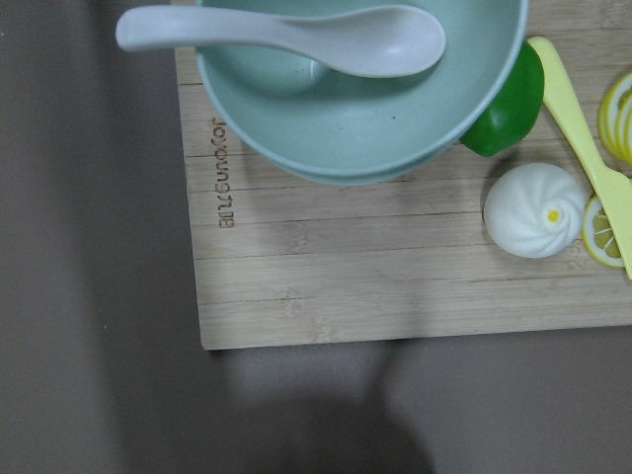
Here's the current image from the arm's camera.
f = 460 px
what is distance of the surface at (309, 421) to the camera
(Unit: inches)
13.0

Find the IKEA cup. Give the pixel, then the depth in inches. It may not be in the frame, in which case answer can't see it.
can't see it

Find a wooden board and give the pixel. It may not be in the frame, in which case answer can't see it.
(394, 287)

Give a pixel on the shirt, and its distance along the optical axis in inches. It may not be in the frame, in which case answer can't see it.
can't see it

